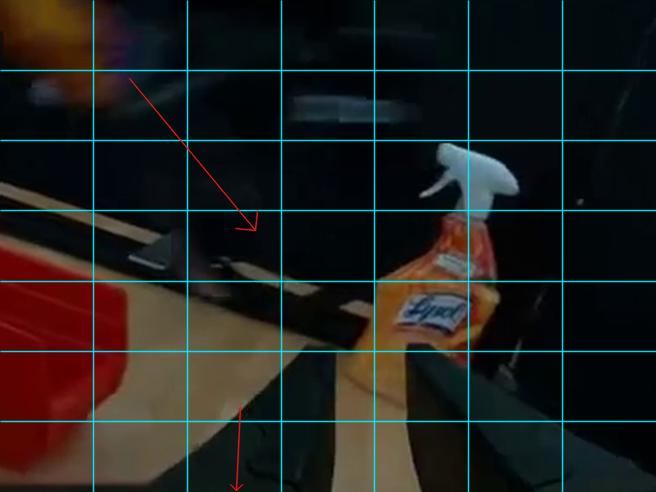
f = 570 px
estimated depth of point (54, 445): 15.4 in.
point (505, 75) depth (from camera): 48.1 in.
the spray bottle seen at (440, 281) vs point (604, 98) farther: Point (604, 98).
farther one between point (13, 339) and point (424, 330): Point (424, 330).
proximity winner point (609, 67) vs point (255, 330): Point (255, 330).
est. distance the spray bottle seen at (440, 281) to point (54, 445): 14.7 in.
